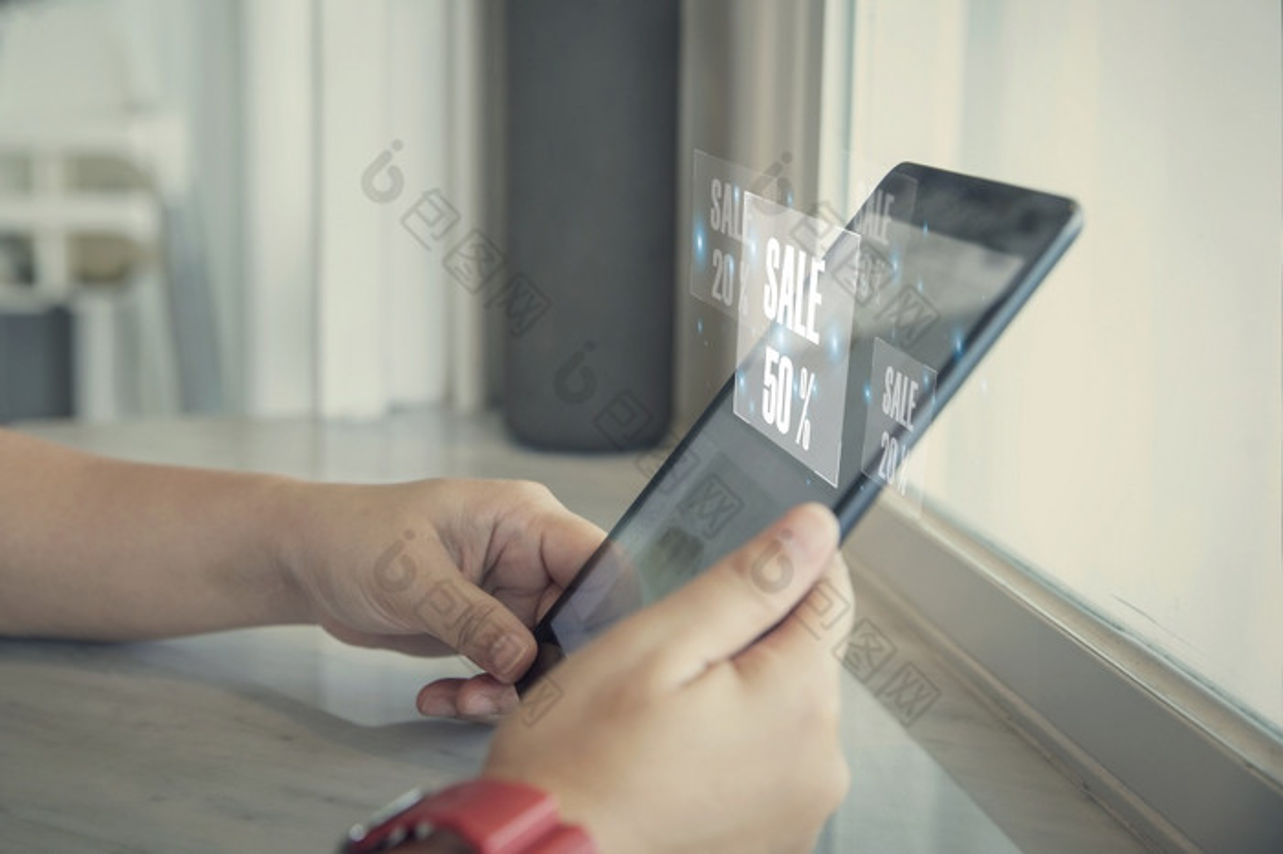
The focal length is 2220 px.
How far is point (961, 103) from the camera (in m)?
0.774
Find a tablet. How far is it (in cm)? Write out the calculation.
Location: (880, 400)
Endpoints: (517, 686), (1034, 191)
Size in pixels = sqrt((1034 - 517)**2 + (686 - 191)**2) = 716 px
True size ~ 19.0 cm
Depth = focal length * true size / size in pixels = 2220 * 19.0 / 716 = 58.9 cm
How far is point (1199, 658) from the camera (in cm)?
64.2
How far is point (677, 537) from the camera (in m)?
0.636
